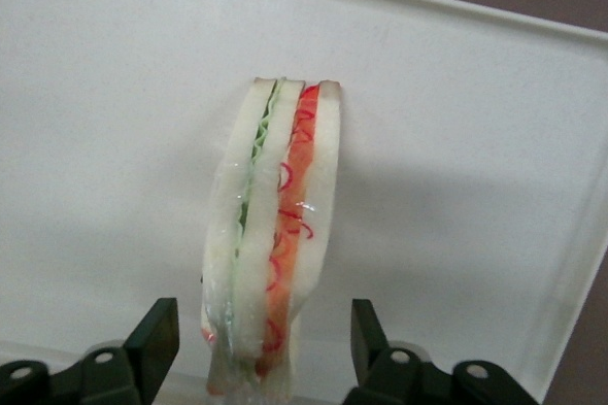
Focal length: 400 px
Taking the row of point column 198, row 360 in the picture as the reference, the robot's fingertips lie above it.
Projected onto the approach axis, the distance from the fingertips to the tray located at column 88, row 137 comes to 0.071m.
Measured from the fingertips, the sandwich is 0.039m away.
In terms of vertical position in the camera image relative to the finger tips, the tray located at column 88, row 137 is further up.
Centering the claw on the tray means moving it 0.104m to the left and 0.068m up.
